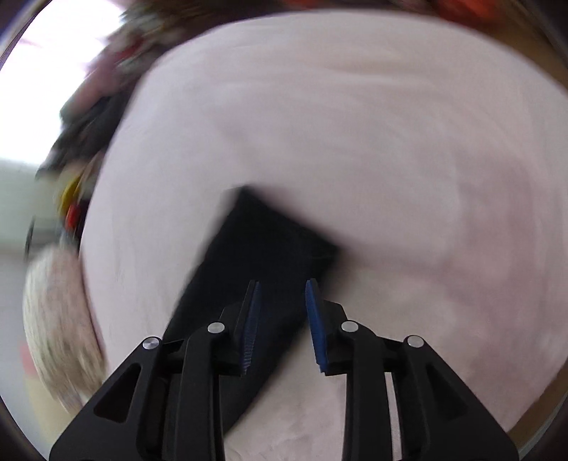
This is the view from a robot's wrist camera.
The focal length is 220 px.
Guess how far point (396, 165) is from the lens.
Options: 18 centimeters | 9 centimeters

18 centimeters

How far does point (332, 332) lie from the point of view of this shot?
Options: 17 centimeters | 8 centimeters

8 centimeters

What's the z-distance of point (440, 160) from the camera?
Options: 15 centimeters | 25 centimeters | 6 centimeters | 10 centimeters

15 centimeters

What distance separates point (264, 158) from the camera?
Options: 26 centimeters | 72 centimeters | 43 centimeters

26 centimeters

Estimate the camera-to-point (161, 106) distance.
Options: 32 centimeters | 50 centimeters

50 centimeters

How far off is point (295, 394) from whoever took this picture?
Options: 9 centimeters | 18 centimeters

18 centimeters

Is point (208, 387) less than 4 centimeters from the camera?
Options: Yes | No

No

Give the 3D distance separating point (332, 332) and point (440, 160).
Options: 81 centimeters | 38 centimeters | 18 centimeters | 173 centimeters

18 centimeters

